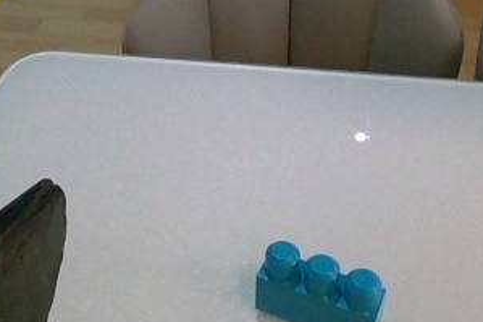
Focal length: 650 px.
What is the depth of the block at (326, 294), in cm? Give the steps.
Actual span ≈ 9.1 cm
Opposite edges: (261, 269), (378, 314)
Span in pixels = √((378 − 261)² + (314 − 269)²) = 125 px
Depth = focal length × actual span / span in pixels = 650 × 9.1 / 125 = 47.3 cm
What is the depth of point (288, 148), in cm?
70.7
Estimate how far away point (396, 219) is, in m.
0.609
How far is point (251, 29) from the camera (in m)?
0.936
